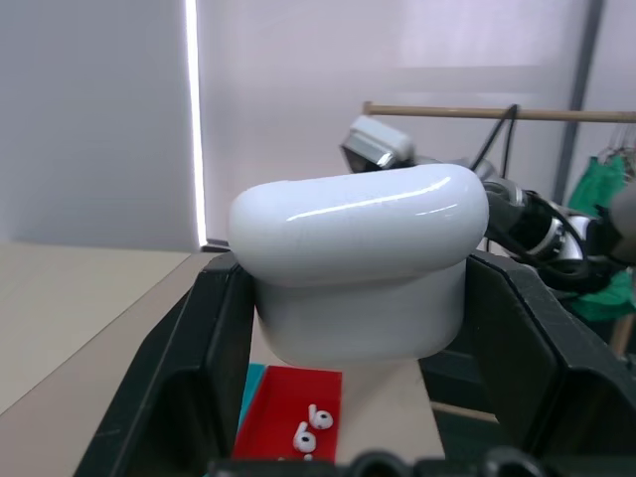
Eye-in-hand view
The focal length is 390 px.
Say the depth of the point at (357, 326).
9.2 cm
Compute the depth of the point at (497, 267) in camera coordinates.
8.2 cm
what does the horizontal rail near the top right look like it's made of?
it looks like it's made of wood.
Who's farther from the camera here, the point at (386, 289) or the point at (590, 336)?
the point at (386, 289)
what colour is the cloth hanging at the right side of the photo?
green
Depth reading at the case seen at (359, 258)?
7.7 cm
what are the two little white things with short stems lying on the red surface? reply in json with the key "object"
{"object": "wireless earbuds"}
